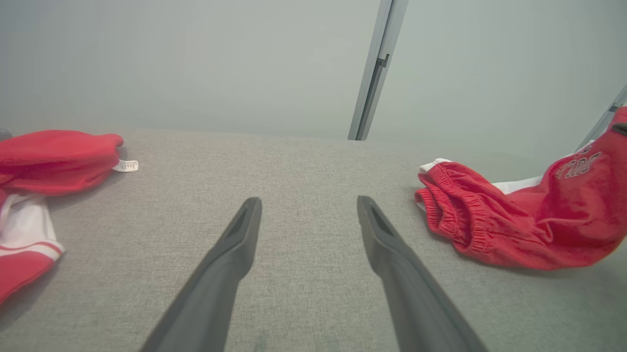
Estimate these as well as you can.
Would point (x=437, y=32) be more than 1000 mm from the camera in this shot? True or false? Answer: false
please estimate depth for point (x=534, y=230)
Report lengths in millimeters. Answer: The camera is 227 mm from point (x=534, y=230).
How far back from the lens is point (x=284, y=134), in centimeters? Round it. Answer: 73 cm, roughly.
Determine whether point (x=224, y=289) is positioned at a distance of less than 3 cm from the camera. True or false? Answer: false
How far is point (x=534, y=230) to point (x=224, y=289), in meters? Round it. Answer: 0.29 m
